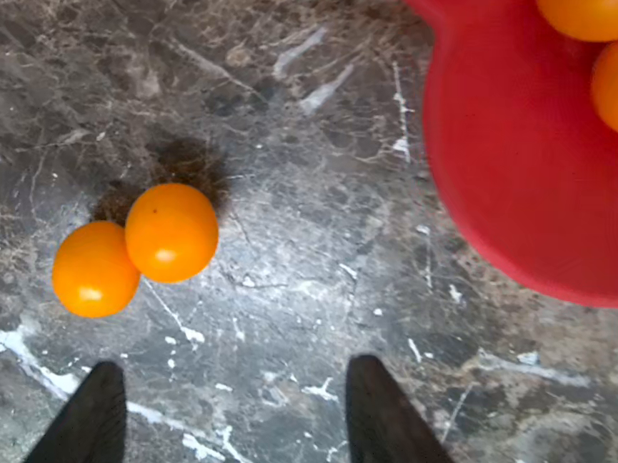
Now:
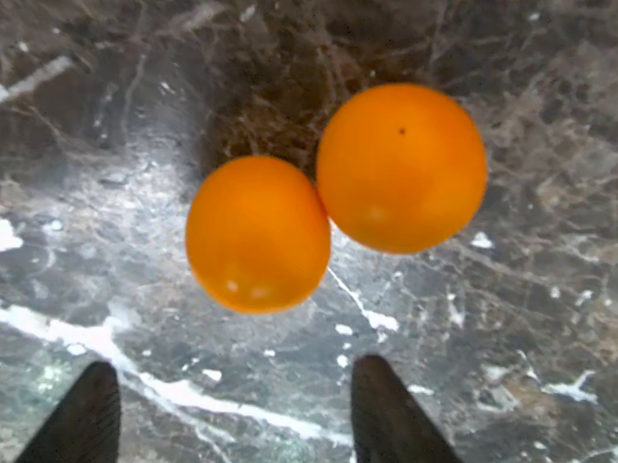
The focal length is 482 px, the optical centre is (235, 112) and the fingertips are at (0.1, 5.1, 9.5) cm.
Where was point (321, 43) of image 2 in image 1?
[143, 155]
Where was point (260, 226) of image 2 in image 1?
[103, 265]
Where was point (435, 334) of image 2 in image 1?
[228, 346]
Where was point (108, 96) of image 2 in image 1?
[21, 179]
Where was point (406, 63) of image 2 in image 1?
[191, 169]
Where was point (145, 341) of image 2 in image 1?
[44, 344]
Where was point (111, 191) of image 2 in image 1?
[23, 239]
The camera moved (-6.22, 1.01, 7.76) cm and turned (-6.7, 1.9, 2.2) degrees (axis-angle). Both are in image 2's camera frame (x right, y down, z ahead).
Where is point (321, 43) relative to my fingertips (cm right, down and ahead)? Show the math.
Same point in image 1: (143, 155)
Lens distortion: small
Corrected for the turn = (143, 155) rotated by (6.7, -1.9, -2.2) degrees = (127, 102)
Parallax in x = 127 - 321 = -194 px
Pixels from centre = 127 - 235 = -108 px
Depth = (focal length · move right - pixels from centre · move ahead) / parallax = (482 · (-6.22) - (-108) · 7.76) / (-194) = (-2998.04 - (-838.08)) / (-194) = -2159.96 / (-194) = 11.1 cm
Right of the camera = (x - centre x) · depth / focal length = (321 - 235) · 11.1 / 482 = 2.0 cm
Down from the camera = (y - centre y) · depth / focal length = (43 - 112) · 11.1 / 482 = -1.6 cm
From the fingertips = (right, down, depth) - fingertips = (2.0, -1.6, 11.1) - (0.1, 5.1, 9.5) = (1.9, -6.7, 1.6) cm
Between the fingers? no
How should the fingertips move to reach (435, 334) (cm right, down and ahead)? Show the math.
Same point in image 1: (228, 346)
Lens distortion: small
Corrected for the turn = (228, 346) rotated by (6.7, -1.9, -2.2) degrees = (220, 280)
Parallax in x = 220 - 435 = -215 px
Pixels from centre = 220 - 235 = -15 px
Depth = (focal length · move right - pixels from centre · move ahead) / parallax = (482 · (-6.22) - (-15) · 7.76) / (-215) = (-2998.04 - (-116.4)) / (-215) = -2881.64 / (-215) = 13.4 cm
Right of the camera ≈ 5.6 cm
Down from the camera ≈ 5.8 cm
From the fingertips = (right, down, depth) - fingertips = (5.6, 5.8, 13.4) - (0.1, 5.1, 9.5) = (5.5, 0.7, 3.9) cm
Between the fingers? no
